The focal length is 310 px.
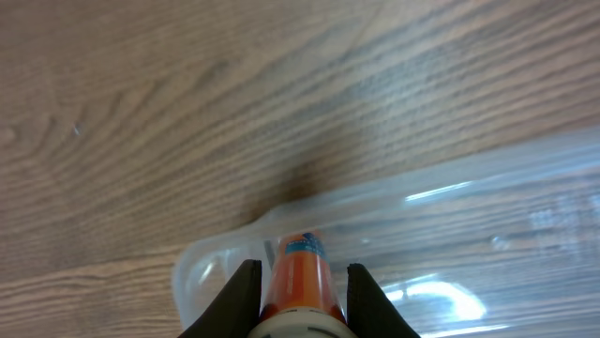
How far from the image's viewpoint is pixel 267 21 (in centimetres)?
20.1

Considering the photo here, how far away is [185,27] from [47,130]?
138 millimetres

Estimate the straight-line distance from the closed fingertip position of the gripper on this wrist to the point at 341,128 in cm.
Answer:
12.5

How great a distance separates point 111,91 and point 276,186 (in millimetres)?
142

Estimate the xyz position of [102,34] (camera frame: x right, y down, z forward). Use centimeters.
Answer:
(-14.5, -9.9, 22.0)

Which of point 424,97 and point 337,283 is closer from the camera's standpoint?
point 424,97

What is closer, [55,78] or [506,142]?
[506,142]

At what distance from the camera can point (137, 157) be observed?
0.226 metres

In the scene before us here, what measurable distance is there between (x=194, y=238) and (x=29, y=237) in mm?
146

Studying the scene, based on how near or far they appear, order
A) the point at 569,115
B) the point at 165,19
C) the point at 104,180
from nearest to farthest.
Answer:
the point at 569,115
the point at 165,19
the point at 104,180

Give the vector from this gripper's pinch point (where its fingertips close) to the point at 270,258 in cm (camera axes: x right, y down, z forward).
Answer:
(-2.0, 2.7, 11.4)

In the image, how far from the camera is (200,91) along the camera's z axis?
21.3 centimetres

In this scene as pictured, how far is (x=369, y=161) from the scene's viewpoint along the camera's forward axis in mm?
200

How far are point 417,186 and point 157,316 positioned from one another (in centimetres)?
21.9

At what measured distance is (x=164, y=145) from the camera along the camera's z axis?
221 millimetres

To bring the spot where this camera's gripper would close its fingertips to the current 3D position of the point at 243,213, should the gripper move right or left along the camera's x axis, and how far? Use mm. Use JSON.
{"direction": "left", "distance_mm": 40}

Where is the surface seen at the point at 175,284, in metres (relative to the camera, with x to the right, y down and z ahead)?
(-0.096, 0.087, 0.231)

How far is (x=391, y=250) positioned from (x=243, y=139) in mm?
126

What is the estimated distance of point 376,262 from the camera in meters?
0.206

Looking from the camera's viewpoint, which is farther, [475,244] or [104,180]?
[104,180]

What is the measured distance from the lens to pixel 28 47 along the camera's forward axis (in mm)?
231

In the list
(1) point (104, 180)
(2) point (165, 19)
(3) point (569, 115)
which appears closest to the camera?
(3) point (569, 115)

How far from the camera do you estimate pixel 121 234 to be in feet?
0.768

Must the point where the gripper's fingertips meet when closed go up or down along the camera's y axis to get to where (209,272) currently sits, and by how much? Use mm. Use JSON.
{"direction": "down", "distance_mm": 42}

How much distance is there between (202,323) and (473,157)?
0.187m

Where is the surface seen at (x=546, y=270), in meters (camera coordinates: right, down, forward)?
(0.155, 0.064, 0.190)

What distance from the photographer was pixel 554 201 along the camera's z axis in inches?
7.29
